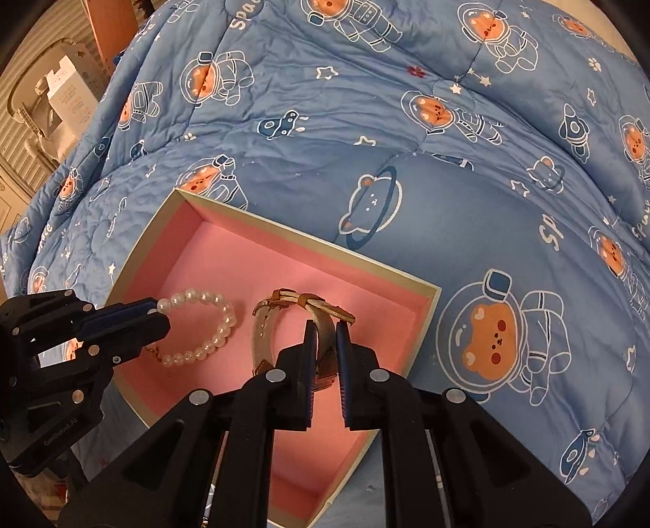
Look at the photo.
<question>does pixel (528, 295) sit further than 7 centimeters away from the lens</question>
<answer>yep</answer>
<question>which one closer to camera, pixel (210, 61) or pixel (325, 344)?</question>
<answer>pixel (325, 344)</answer>
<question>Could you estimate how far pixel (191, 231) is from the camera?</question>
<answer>approximately 19.8 centimeters</answer>
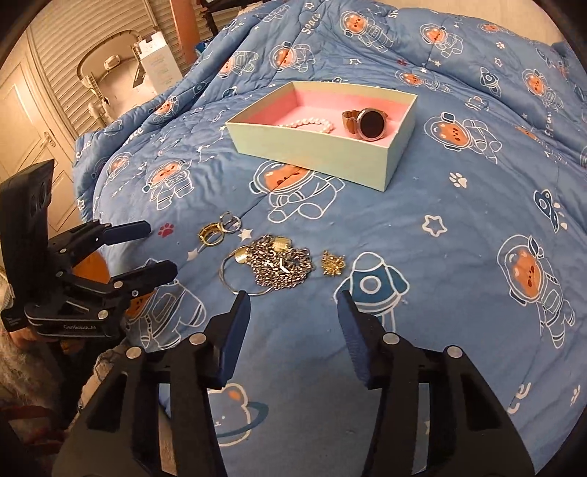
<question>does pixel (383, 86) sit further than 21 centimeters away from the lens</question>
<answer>yep</answer>
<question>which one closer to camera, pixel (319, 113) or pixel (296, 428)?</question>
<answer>pixel (296, 428)</answer>
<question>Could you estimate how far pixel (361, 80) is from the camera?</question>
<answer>approximately 36.6 centimeters</answer>
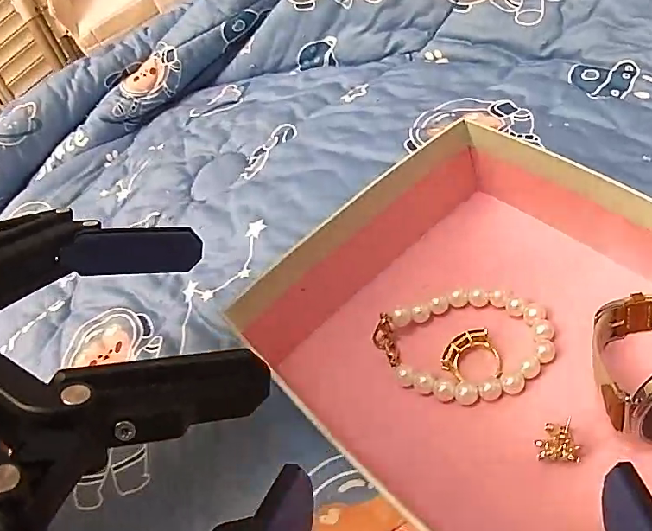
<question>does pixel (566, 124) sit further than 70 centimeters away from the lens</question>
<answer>nope</answer>
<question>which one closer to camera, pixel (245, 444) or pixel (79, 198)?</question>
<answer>pixel (245, 444)</answer>
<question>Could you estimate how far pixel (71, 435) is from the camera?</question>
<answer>approximately 9.7 centimeters</answer>
